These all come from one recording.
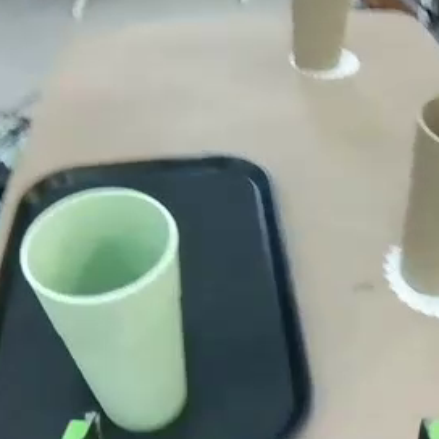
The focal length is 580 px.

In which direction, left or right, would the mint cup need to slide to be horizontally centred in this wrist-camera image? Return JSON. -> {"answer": "right"}
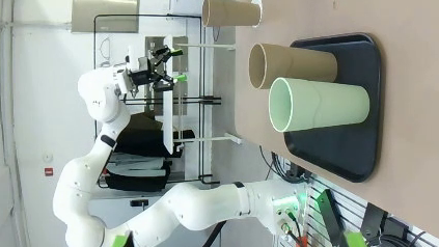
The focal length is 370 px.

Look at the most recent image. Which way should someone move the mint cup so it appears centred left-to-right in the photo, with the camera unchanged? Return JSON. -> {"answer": "left"}
